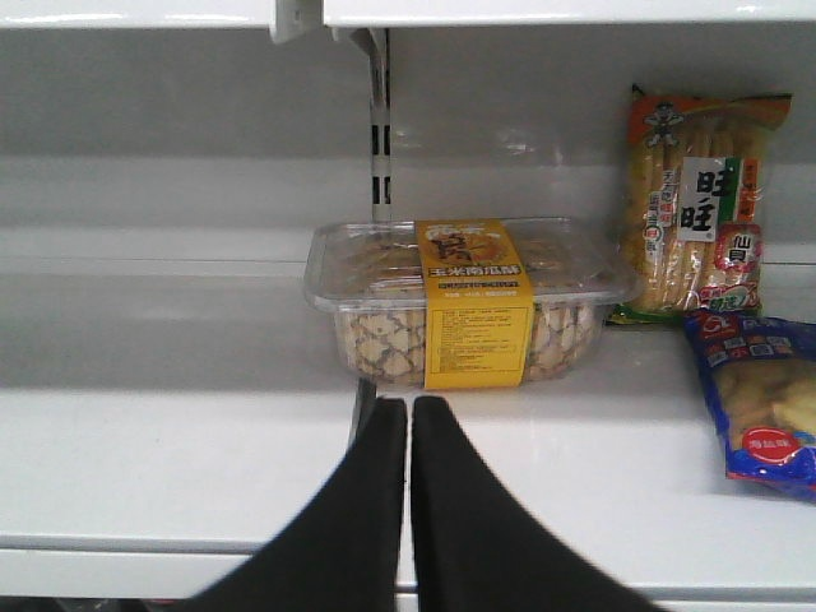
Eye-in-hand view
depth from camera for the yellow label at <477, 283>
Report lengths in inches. Approx. 17.0 in.
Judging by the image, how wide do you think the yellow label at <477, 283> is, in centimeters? Approx. 7.0 cm.
